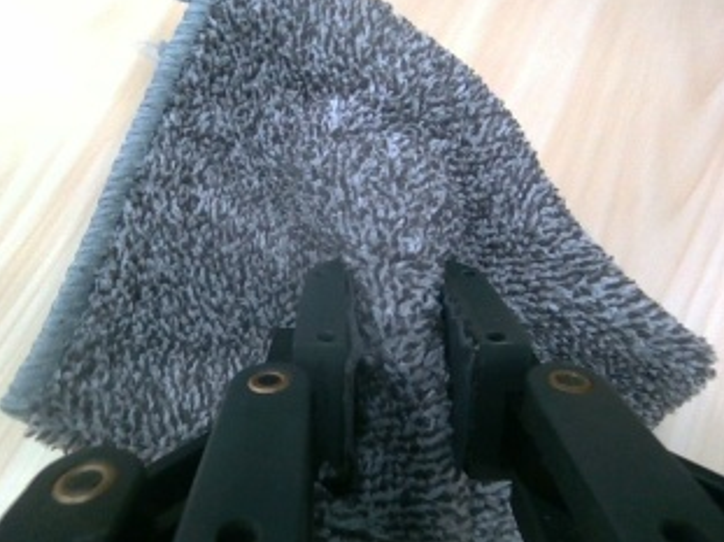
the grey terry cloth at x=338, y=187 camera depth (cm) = 11
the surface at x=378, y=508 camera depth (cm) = 8
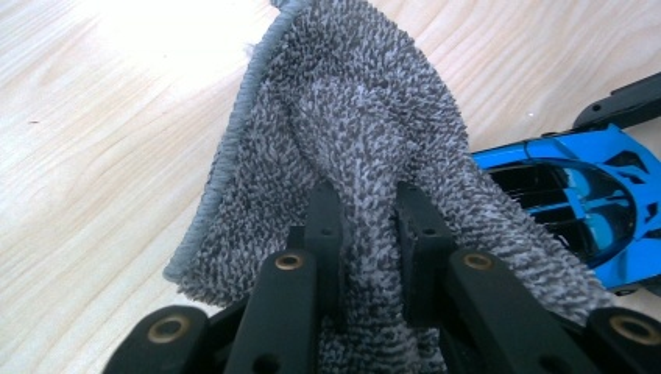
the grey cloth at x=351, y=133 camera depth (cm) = 9
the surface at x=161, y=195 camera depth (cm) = 16
